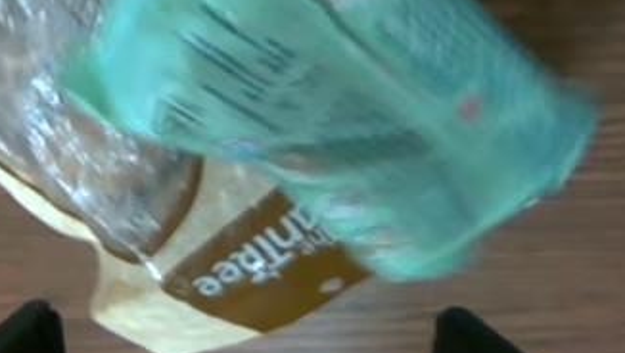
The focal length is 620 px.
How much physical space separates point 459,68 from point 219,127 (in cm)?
4.9

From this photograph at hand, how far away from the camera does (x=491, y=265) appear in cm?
23.0

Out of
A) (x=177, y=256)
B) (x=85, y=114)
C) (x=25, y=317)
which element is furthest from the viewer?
(x=177, y=256)

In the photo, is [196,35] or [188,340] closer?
[196,35]

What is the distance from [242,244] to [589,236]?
0.389 feet

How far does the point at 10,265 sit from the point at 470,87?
8.06 inches

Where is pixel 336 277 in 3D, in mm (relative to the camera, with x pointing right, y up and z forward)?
(7, -31, 204)

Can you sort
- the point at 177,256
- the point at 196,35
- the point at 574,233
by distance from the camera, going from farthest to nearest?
the point at 574,233 → the point at 177,256 → the point at 196,35

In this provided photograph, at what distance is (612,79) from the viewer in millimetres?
188

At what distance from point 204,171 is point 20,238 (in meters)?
0.110

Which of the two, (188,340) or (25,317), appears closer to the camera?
(25,317)

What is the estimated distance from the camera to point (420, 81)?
0.399ft

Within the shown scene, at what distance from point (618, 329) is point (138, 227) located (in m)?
0.178

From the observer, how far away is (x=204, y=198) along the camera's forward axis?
17.9 centimetres

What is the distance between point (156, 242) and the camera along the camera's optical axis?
0.600 ft

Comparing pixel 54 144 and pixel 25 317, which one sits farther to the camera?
pixel 54 144

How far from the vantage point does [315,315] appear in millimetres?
252

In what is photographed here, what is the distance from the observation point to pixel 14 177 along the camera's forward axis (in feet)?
0.574

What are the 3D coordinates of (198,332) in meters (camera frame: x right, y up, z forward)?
(-0.040, -0.054, 0.220)

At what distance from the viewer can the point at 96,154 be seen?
0.167 meters

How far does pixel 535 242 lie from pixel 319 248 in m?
0.080

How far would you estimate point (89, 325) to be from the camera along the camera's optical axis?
0.868 ft

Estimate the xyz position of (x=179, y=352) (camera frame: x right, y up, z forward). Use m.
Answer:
(-0.052, -0.067, 0.243)
